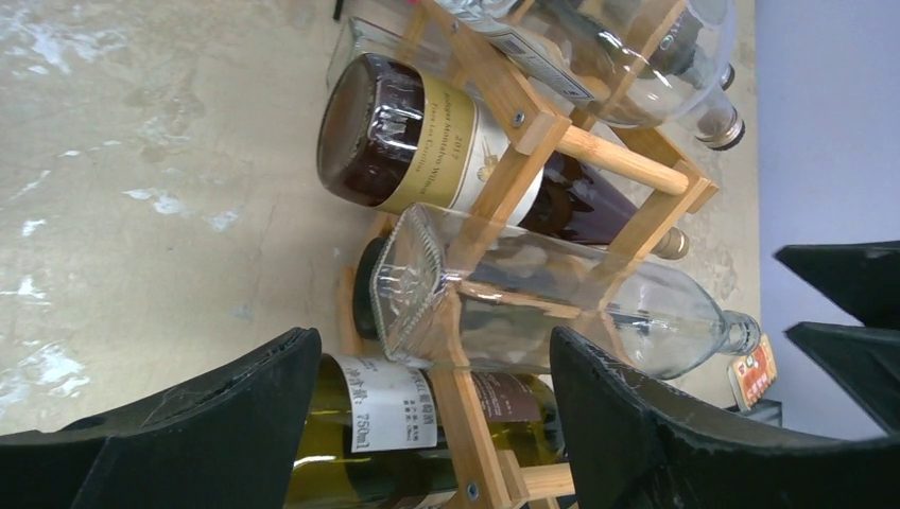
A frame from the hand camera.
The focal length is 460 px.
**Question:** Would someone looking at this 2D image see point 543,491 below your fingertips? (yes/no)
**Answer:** Yes.

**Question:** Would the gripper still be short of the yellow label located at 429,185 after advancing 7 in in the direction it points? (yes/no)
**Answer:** No.

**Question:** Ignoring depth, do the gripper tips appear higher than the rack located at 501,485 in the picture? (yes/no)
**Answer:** Yes.

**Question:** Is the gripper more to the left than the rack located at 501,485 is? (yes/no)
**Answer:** Yes.

